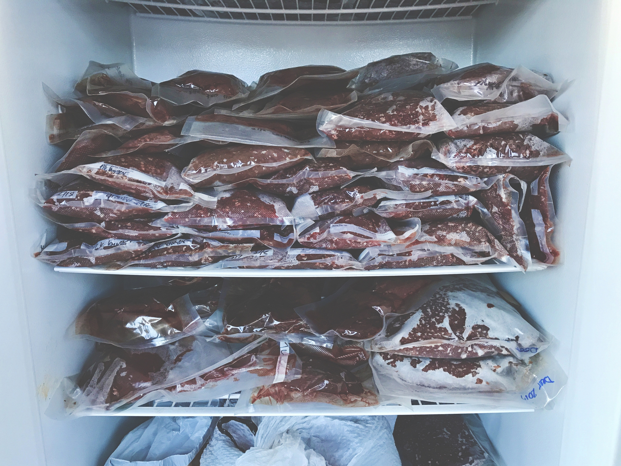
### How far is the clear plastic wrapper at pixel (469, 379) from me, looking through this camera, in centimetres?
about 60.4 centimetres

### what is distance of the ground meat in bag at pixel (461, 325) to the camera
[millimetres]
about 610 millimetres

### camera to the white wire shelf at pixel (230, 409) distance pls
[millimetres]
about 622 millimetres

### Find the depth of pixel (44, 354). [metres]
about 0.554 metres

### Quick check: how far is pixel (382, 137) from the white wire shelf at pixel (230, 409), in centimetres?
about 43.6 centimetres

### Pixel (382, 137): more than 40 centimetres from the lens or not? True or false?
true

